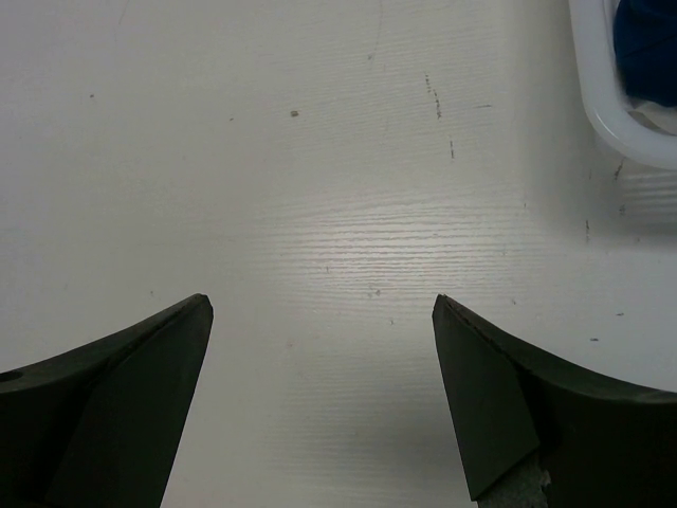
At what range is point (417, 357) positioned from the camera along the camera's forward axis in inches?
11.09

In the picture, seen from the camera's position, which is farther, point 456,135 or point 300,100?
point 300,100

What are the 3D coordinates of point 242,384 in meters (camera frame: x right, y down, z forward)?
(-0.072, 0.093, 0.310)

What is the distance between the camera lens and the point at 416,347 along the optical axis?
0.928 feet

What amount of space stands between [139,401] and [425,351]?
0.703 feet

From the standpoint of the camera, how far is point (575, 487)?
0.066 meters

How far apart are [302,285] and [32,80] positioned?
355 mm

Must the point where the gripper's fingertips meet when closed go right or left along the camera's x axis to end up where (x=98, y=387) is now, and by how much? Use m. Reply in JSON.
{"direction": "left", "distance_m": 0.041}

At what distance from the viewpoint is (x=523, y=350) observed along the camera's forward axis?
0.094 metres

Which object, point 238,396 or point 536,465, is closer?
point 536,465

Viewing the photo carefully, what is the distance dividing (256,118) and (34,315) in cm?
26.6

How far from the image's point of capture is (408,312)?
0.942 ft

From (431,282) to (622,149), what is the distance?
0.458 feet

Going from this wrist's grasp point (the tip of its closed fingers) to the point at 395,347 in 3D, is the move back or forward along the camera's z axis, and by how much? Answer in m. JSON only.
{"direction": "forward", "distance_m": 0.137}

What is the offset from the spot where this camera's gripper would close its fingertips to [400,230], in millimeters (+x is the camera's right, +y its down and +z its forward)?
(50, -38, 147)

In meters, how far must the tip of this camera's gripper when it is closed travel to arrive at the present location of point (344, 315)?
0.151

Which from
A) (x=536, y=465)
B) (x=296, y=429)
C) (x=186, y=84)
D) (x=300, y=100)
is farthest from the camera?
(x=186, y=84)

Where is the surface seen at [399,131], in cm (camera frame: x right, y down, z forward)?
(4.5, -9.5, 30.7)

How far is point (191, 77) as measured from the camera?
36.0cm

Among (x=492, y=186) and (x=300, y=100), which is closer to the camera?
(x=492, y=186)

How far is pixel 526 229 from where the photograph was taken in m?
0.276

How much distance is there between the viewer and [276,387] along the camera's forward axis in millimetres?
303

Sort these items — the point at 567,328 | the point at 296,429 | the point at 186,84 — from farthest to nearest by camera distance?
1. the point at 186,84
2. the point at 296,429
3. the point at 567,328

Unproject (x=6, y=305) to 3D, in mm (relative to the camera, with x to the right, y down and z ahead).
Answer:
(-305, 41, 376)

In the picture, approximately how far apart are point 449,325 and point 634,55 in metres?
0.191

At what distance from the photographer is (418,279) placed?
289mm

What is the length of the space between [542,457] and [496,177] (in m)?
0.243
